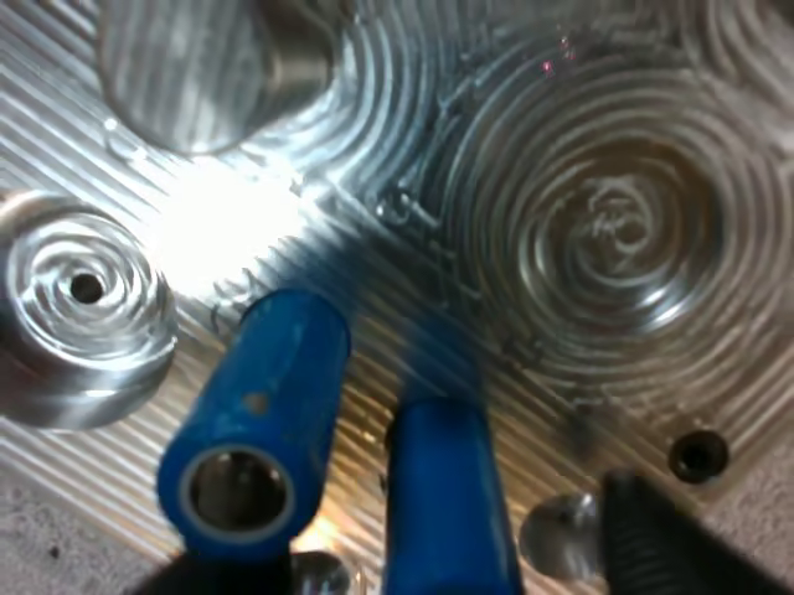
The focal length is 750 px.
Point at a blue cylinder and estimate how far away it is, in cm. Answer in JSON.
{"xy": [241, 477], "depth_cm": 8.4}
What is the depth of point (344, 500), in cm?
13.3
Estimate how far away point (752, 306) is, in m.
0.122
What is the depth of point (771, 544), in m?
0.203
